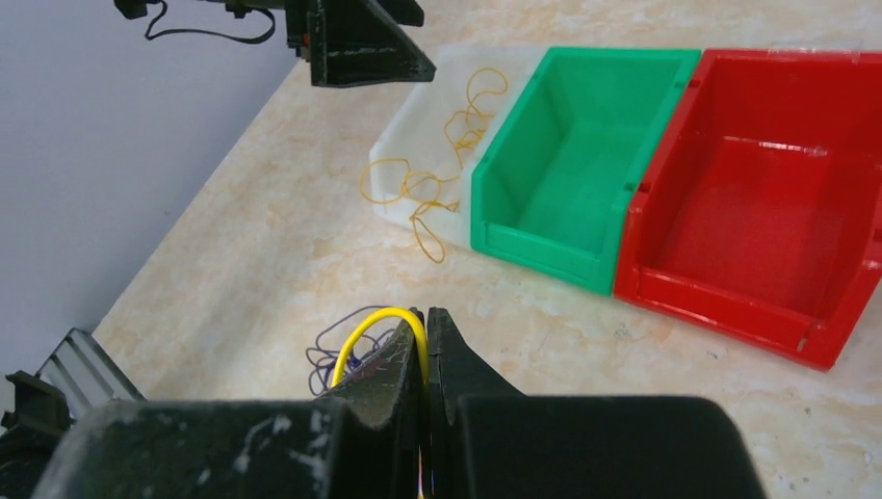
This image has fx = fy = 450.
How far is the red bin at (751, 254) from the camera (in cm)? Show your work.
Real size ~ 18.2 cm
Opposite edges: (723, 331), (822, 53)
Apparent size = sqrt((822 - 723)**2 + (331 - 53)**2) = 295 px
Distance = focal length * real size / apparent size = 450 * 18.2 / 295 = 27.8 cm
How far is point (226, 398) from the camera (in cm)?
47.7
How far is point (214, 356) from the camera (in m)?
0.498
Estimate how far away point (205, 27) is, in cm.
69.0
